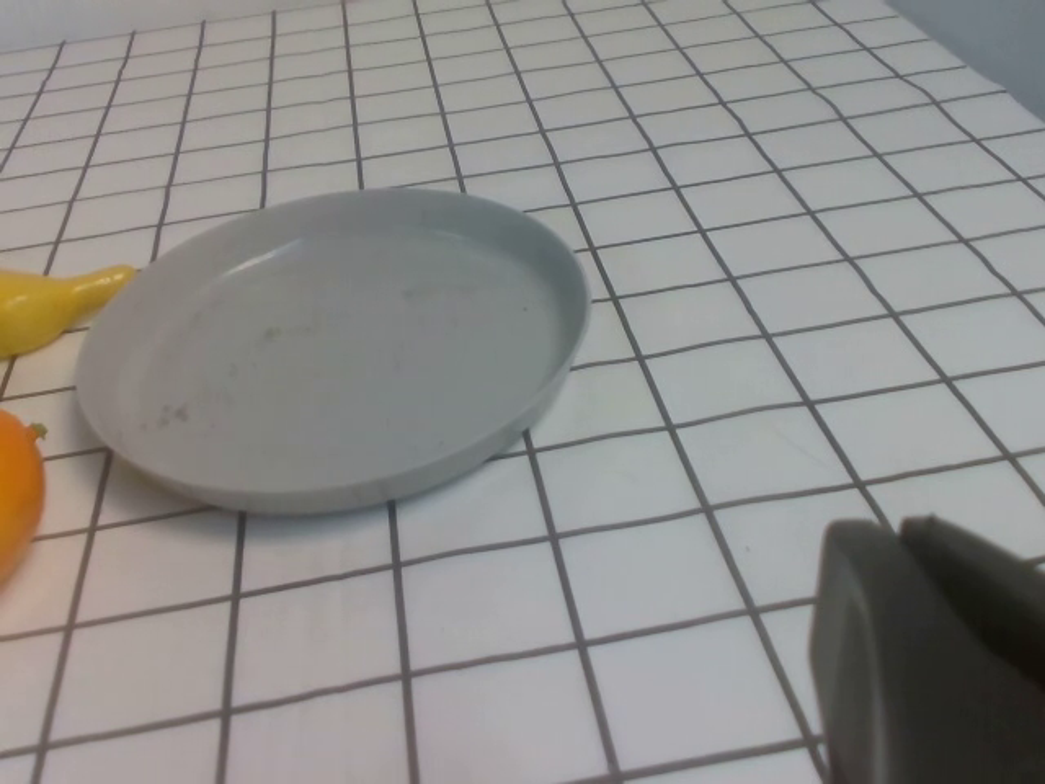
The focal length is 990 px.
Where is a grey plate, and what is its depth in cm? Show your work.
Pixel: (327, 343)
Endpoints: (85, 420), (586, 286)
Apparent span = √((586 - 85)² + (420 - 286)²) = 519 px
Real span ≈ 19.4 cm
Depth = focal length × real span / apparent span = 990 × 19.4 / 519 = 37.0 cm
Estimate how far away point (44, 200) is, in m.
0.535
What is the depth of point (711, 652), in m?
0.281
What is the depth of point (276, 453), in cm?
35.3
